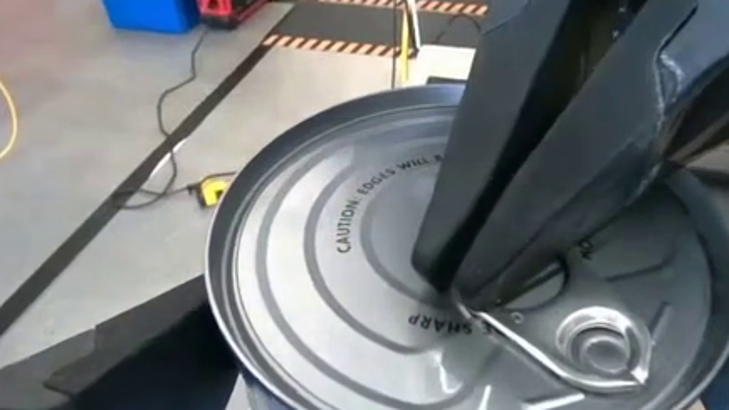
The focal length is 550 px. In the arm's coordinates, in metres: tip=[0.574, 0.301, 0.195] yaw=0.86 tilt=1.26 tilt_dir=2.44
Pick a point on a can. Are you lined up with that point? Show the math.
Can: at (476, 335)
Going straight down, the gripper lands at: (461, 283)
Offset right in the image: about 0.001 m
Offset up in the image: about -0.023 m
Image right, in the arm's axes = (cos(yaw), sin(yaw)) = (cos(0.86), sin(0.86)) = (0.652, 0.758)
Image up, in the arm's axes = (-sin(yaw), cos(yaw)) = (-0.758, 0.652)
Move = offset right * image right + offset up * image up = 0.001 * (0.652, 0.758) + (-0.023) * (-0.758, 0.652) = (0.018, -0.014) m
Target = tip + move = (0.574, 0.301) + (0.018, -0.014) = (0.592, 0.287) m
Distance to move = sqrt(0.018^2 + (-0.014)^2) = 0.023 m
Lined up (within 0.02 m)? 0.023 >= 0.02, so no
